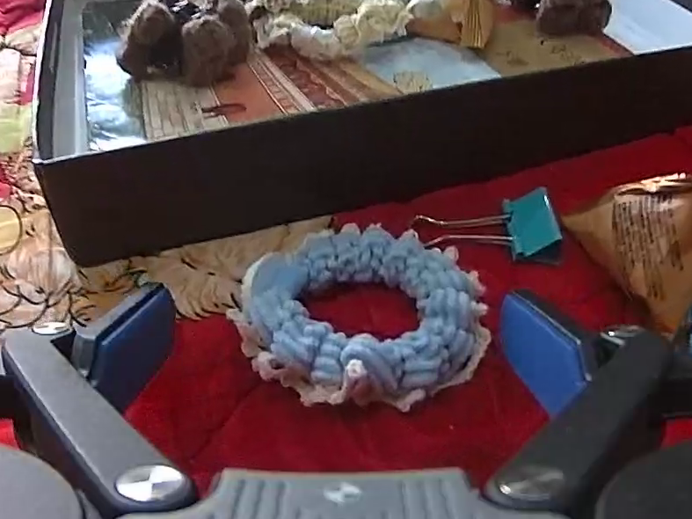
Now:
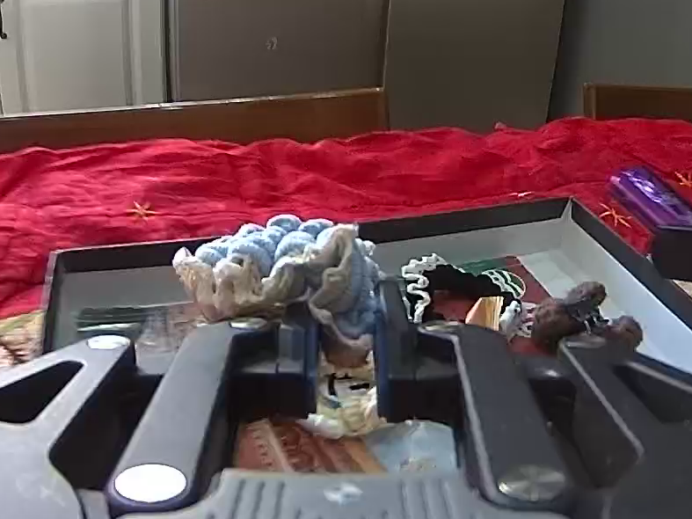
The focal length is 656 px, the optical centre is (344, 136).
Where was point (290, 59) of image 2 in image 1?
out of view
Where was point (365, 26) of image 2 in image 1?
out of view
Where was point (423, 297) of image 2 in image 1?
out of view
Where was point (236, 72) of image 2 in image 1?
out of view
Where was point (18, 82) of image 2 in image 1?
out of view
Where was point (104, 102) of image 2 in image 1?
out of view
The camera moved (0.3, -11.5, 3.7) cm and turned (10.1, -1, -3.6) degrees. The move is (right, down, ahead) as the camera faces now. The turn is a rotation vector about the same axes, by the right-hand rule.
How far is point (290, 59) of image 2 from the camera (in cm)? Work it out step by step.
Same point in image 1: out of view, so can't triangulate
Depth by eye ≈ 139.6 cm
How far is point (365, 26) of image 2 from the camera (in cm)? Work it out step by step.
Same point in image 1: out of view, so can't triangulate
Depth by eye ≈ 141.3 cm
